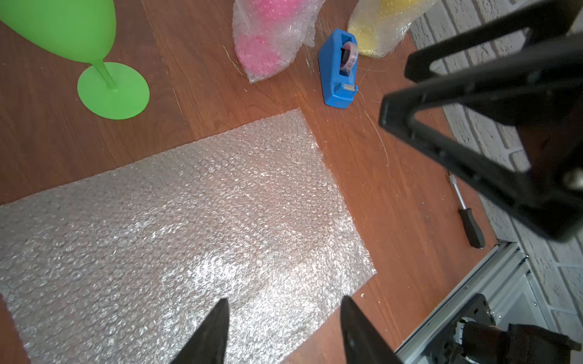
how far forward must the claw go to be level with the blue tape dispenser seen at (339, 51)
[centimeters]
Roughly 34.1 centimeters.
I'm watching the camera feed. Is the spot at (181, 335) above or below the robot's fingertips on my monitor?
The spot at (181, 335) appears below the robot's fingertips in the image.
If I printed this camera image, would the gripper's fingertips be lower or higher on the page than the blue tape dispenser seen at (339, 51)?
The gripper's fingertips are lower in the camera image.
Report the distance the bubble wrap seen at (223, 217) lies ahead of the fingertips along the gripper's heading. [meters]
About 0.167 meters.
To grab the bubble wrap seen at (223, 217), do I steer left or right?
Easy: left.
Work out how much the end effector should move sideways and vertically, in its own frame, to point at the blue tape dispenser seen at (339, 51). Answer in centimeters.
The gripper should go 8.7 centimeters to the right and 12.4 centimeters up.
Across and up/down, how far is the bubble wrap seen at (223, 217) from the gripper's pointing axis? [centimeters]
In the end effector's frame, pointing the fingers straight at the bubble wrap seen at (223, 217) calls for a shift of 8.6 centimeters to the left and 7.2 centimeters down.
